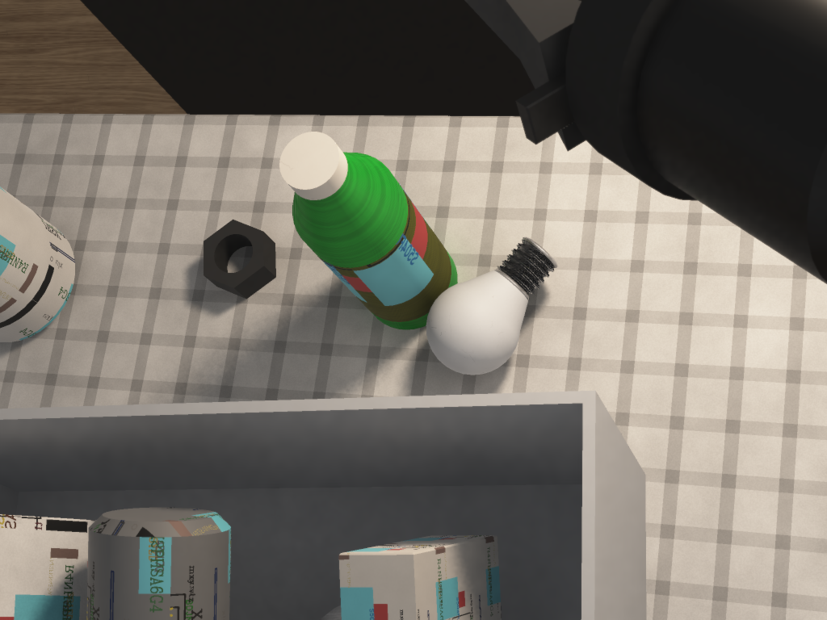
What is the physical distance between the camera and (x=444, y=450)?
715 mm

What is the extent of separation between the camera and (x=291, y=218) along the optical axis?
88.2 centimetres

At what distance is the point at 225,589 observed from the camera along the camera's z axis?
0.66m

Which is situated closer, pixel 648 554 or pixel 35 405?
pixel 648 554

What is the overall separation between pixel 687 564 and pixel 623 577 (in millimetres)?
91

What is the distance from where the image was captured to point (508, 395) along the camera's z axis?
629 mm

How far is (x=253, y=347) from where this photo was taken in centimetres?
86.2

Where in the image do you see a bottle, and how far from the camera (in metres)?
(366, 230), 0.717 metres

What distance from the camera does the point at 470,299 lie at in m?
0.78

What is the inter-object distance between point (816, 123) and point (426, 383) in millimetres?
514

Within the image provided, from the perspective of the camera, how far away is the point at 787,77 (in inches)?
13.12

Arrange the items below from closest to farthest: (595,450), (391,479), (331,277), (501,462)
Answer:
1. (595,450)
2. (501,462)
3. (391,479)
4. (331,277)

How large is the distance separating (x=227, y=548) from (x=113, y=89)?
128.6 centimetres

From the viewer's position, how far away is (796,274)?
785 millimetres

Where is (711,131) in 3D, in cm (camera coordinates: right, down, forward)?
(7.2, -4.4, 35.2)

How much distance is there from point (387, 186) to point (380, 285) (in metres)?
0.07

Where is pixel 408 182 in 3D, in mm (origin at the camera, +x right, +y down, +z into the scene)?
(-3, -76, 868)

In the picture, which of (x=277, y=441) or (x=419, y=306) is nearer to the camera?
(x=277, y=441)
